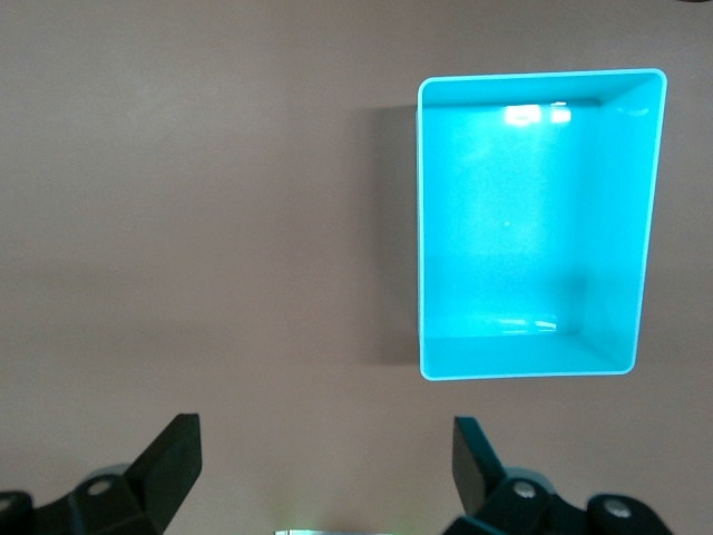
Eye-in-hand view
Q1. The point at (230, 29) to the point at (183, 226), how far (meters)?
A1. 0.244

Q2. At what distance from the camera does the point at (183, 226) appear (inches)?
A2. 21.8

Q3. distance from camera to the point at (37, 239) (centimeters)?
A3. 56.0

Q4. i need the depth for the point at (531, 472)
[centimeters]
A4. 61.8

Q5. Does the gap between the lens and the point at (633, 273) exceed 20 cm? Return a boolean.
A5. True

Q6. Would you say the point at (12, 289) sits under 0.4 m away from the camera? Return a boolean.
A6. False

